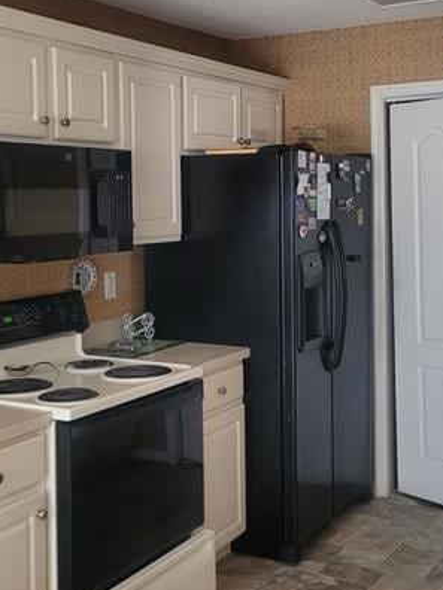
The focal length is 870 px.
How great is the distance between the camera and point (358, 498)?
14.0 ft

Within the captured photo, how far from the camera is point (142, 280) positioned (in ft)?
12.9

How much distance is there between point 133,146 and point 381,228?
4.83ft

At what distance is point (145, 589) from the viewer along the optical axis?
2897 mm

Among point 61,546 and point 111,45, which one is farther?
point 111,45

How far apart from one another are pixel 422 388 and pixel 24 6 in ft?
8.36

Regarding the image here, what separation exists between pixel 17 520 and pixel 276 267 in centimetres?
149

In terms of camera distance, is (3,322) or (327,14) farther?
(327,14)

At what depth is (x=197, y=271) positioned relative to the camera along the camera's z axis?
374cm

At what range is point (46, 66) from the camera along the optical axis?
2.88 m

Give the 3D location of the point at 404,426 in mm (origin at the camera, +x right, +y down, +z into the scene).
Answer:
(917, 654, 4367)

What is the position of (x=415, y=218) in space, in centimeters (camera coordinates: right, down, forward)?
(94, -37, 417)

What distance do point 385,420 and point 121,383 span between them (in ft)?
6.07

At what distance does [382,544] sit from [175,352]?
4.13 ft

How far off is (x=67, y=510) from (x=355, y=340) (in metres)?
1.88

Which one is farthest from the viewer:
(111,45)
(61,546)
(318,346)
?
(318,346)

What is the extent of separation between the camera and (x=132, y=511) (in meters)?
2.88

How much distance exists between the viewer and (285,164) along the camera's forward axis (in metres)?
3.48

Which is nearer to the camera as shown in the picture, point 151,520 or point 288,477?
point 151,520

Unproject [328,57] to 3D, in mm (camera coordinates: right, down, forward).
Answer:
(545, -1207, 4297)

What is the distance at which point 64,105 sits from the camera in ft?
9.76

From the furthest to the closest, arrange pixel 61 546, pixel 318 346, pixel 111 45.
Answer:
1. pixel 318 346
2. pixel 111 45
3. pixel 61 546

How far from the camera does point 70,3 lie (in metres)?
3.48
